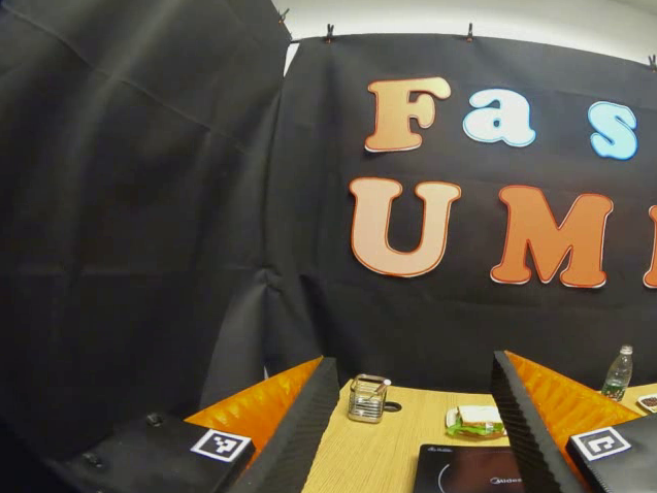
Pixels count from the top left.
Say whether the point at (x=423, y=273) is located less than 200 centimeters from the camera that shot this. yes
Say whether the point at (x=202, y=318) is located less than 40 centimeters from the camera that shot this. no
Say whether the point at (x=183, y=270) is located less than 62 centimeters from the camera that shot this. no
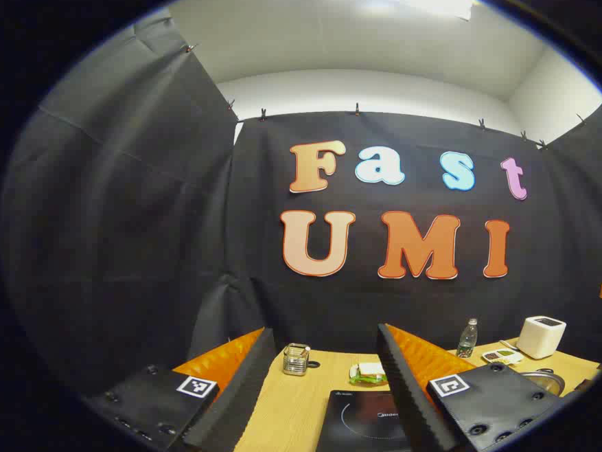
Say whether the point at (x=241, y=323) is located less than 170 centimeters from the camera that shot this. yes
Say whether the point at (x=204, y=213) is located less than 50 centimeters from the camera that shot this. no
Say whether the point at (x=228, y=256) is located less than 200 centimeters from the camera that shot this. yes
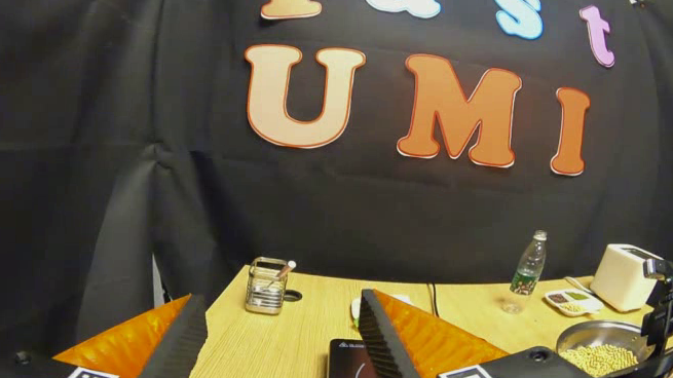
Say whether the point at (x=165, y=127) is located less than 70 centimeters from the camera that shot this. no
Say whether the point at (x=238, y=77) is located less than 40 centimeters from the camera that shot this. no
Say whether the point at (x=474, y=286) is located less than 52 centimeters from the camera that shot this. no
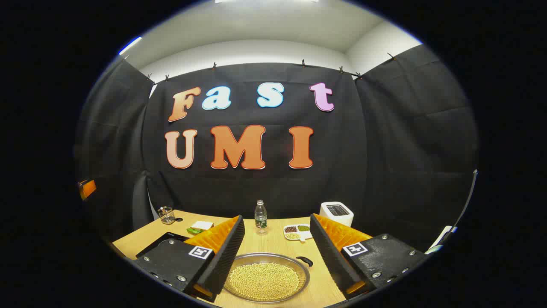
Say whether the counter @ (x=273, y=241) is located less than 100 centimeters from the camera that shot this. yes
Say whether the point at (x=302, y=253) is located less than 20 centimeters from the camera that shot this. no
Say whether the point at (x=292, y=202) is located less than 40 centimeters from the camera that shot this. no
